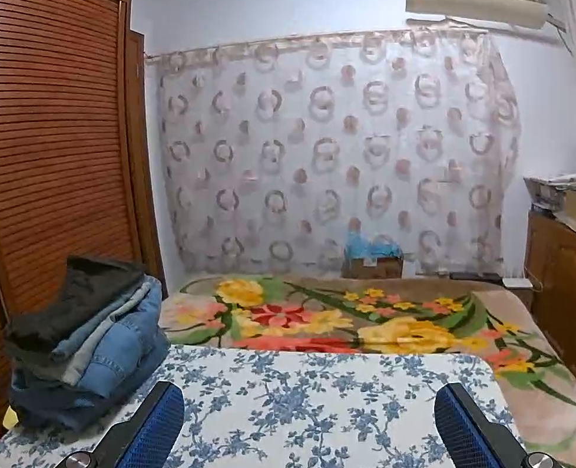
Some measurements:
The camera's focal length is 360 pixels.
[request] the camera and pixel x=360, y=95 more than 20 feet apart?
A) Yes
B) No
[reply] B
[request] the camera and pixel x=176, y=158 more than 20 feet apart?
A) Yes
B) No
[reply] B
[request] the camera and pixel x=247, y=337 more than 6 feet apart?
A) Yes
B) No
[reply] B
[request] the camera and pixel x=475, y=25 more than 11 feet apart?
A) No
B) Yes
[reply] A
